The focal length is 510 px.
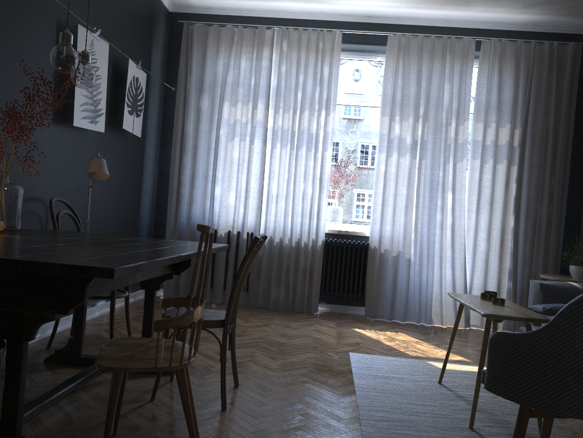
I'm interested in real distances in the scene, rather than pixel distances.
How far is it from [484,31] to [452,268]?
2378 mm

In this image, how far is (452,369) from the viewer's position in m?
3.37

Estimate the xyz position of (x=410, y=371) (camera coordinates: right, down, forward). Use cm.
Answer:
(75, 96, 323)

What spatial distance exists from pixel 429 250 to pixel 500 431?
268cm

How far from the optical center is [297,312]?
198 inches

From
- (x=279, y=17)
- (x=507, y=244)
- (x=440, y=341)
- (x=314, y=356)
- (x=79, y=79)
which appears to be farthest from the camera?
(x=279, y=17)

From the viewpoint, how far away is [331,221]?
17.0 feet

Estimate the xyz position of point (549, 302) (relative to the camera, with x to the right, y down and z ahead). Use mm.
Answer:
(1881, 610, 3744)

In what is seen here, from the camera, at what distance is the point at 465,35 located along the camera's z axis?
5.15 metres

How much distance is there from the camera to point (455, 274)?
488 centimetres

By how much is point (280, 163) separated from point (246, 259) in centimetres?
278

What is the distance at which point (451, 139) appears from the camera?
499cm

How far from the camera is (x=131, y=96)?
429 cm

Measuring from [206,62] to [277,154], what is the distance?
1176 millimetres

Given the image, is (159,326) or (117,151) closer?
(159,326)

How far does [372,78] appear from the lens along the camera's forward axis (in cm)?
542

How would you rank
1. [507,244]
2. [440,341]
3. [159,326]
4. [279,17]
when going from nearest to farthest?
[159,326]
[440,341]
[507,244]
[279,17]

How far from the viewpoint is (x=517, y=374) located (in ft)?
5.50

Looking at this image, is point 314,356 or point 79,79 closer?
point 79,79

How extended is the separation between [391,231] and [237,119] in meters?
1.89

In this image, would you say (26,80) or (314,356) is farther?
(314,356)

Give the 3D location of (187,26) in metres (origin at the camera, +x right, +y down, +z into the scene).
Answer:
(-1.04, -1.91, 5.16)

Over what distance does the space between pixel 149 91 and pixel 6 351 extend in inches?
149
